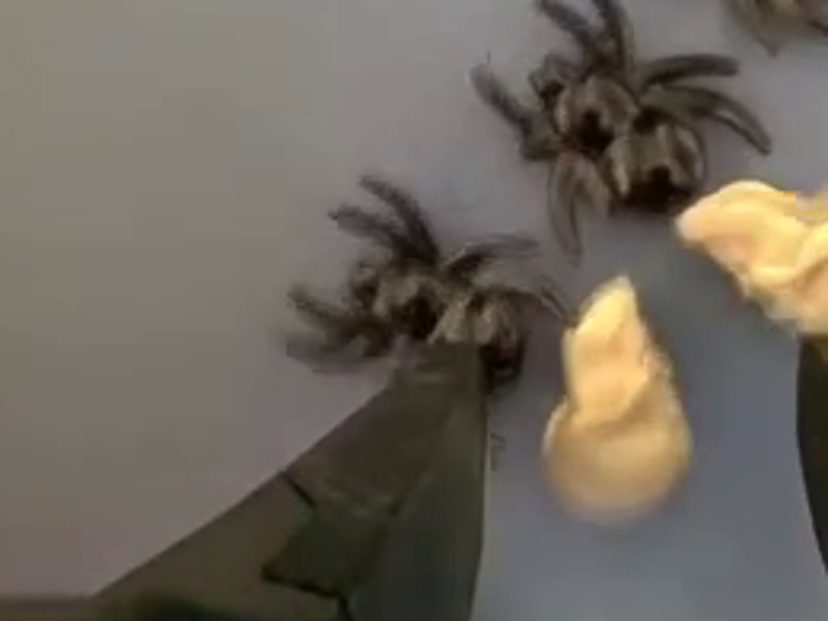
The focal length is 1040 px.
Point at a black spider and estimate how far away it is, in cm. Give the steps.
Position in the image: (609, 122)
Edges: (566, 3), (677, 204)
Apparent size = sqrt((677 - 566)**2 + (204 - 3)**2) = 230 px
Actual size ~ 2.7 cm
Distance from the camera = focal length * actual size / apparent size = 1040 * 2.7 / 230 = 12.2 cm
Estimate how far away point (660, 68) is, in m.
0.12
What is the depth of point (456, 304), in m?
0.12
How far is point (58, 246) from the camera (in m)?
0.13
